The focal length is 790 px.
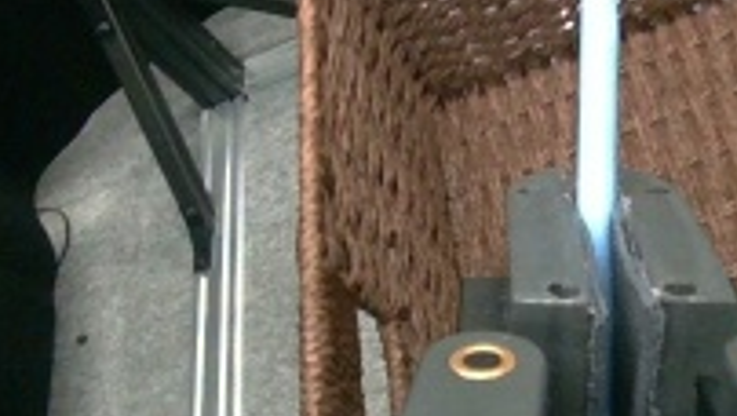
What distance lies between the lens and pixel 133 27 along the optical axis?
1.276 metres

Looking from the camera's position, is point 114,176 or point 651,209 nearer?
point 651,209

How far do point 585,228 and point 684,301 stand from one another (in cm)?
2.3

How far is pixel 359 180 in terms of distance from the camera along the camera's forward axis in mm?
264

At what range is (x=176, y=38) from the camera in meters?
1.321

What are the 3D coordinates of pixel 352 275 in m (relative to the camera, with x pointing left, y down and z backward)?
(0.004, 0.019, -0.234)

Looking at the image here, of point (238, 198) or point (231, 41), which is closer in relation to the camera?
point (238, 198)

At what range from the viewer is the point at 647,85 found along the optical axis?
0.331m

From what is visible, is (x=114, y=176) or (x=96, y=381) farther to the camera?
(x=114, y=176)

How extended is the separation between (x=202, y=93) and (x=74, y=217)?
0.967 ft

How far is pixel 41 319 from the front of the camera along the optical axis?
1241mm

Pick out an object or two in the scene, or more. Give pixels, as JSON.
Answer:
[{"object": "hanger", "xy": [596, 27]}]

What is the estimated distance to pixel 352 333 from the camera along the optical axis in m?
0.223

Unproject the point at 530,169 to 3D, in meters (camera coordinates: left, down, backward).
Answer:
(-0.071, -0.017, -0.340)

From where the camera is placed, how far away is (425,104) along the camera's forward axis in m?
0.363

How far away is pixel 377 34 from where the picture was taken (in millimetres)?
330

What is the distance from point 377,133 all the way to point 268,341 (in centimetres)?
86.6

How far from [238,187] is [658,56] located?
1.010 meters
